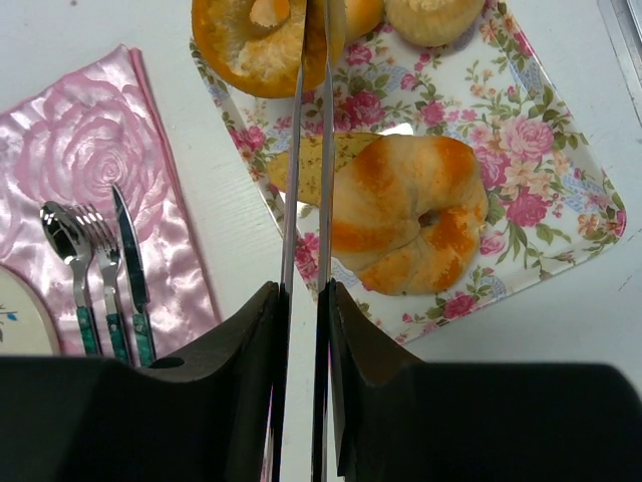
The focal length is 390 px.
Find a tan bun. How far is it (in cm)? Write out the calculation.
Location: (431, 16)
Opposite edges: (390, 23), (471, 23)
Span in pixels = 471 - 390 = 81 px
Physical span: about 5.3 cm
Depth = focal length * physical span / span in pixels = 390 * 5.3 / 81 = 25.5 cm
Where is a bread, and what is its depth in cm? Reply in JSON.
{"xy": [241, 44], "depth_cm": 22.4}
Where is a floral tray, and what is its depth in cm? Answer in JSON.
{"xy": [532, 151], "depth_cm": 27.1}
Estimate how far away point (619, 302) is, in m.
0.263
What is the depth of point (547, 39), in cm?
26.8
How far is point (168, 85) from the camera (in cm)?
33.5
